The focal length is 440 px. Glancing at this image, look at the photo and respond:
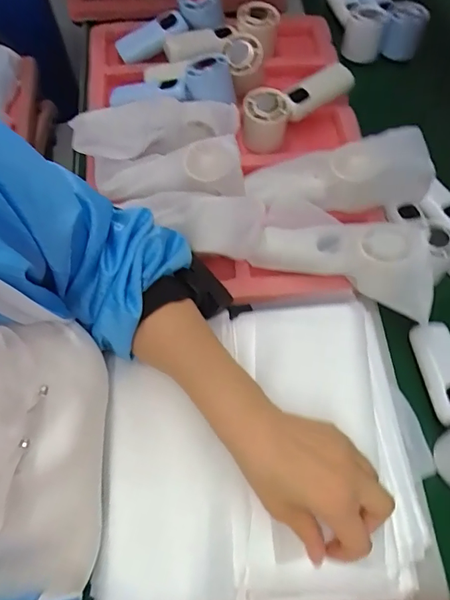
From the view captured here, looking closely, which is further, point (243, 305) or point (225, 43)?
point (225, 43)

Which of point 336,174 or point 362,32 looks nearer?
point 336,174

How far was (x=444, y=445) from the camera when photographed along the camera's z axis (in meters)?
0.429

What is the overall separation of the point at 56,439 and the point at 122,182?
0.294 metres

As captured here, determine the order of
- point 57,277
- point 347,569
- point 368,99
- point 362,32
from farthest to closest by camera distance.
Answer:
point 368,99 → point 362,32 → point 347,569 → point 57,277

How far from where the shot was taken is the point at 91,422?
0.322m

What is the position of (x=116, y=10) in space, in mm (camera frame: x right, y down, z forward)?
(-156, -416, 622)

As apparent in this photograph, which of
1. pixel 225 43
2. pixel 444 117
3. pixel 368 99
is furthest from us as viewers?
pixel 444 117

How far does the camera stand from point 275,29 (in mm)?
584

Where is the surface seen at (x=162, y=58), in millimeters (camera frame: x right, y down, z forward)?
(-81, -318, 570)

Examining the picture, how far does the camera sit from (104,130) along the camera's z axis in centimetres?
49.2

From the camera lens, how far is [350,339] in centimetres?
42.9

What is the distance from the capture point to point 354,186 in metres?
0.463

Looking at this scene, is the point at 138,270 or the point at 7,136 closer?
the point at 7,136

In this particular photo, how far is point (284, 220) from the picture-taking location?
482mm

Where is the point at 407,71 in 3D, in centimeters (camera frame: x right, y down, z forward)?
(30.8, -38.7, 74.0)

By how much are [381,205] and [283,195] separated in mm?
111

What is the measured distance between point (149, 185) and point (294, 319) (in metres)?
0.212

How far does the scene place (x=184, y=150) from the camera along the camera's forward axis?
47.5cm

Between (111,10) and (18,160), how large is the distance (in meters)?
0.473

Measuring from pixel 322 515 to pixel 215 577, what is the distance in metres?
0.103

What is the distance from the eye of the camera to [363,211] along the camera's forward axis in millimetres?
495

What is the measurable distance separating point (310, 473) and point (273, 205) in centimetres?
28.3
